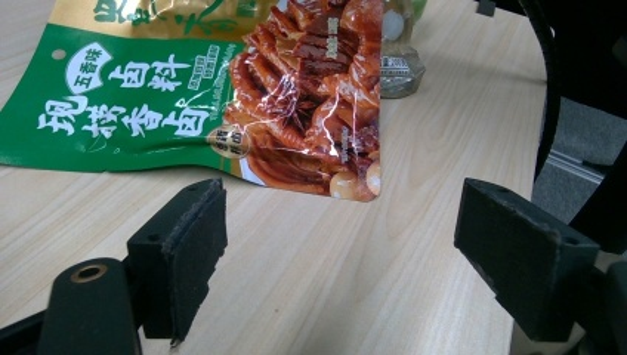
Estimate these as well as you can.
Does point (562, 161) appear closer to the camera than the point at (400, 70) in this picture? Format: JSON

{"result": false}

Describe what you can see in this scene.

A green food packet with white Chinese writing and a picture of reddish-brown cooked food lies on a light wooden table, with part of another item behind it. Two black gripper jaws reach in from the left and right, with an empty stretch of table between them. Dark objects and a grey floor are visible off the table's right side.

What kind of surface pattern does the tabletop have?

The tabletop has a pale, streaky wood grain pattern.

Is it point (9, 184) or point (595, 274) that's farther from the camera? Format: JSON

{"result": "point (9, 184)"}

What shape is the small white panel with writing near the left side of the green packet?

A fan shape

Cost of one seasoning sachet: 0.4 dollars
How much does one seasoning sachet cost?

0.4 dollars

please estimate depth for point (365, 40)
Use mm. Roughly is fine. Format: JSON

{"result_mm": 234}

